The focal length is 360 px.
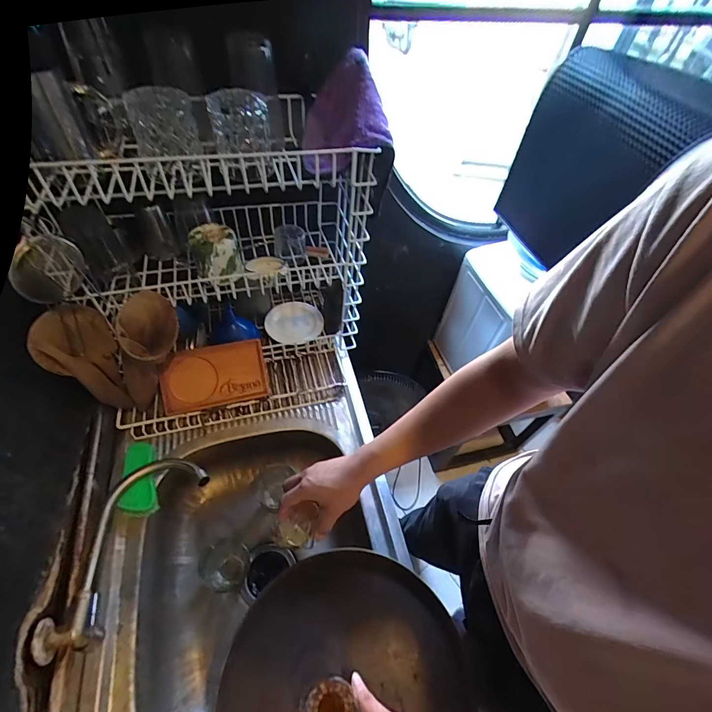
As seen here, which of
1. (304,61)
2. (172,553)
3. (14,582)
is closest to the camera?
(14,582)

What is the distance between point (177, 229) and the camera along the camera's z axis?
709 mm

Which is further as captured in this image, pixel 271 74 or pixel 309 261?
pixel 309 261

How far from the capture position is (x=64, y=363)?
0.547 m

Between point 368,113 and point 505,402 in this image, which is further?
point 368,113

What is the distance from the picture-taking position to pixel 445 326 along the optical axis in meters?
1.178

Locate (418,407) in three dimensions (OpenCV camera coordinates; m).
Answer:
(0.085, 0.070, 0.491)

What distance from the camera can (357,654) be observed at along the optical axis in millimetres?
523

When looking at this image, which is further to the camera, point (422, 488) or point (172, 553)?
point (422, 488)

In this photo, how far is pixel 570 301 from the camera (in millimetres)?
301

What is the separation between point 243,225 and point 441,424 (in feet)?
1.864

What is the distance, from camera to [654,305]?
211mm

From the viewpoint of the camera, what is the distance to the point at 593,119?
766 millimetres

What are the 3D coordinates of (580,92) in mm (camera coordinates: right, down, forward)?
(438, -513, 707)

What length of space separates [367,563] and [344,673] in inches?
5.48

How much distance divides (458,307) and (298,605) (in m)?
0.861

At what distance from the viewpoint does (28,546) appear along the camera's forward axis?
1.477ft

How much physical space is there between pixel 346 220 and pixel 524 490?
59.6 cm

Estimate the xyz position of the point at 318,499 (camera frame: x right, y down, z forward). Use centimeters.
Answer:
(-5.6, 21.5, 54.5)

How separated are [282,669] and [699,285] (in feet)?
2.076

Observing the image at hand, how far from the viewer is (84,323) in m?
0.562

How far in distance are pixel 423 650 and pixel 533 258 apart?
0.797 m

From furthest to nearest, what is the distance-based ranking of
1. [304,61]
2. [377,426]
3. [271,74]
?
[377,426] → [304,61] → [271,74]
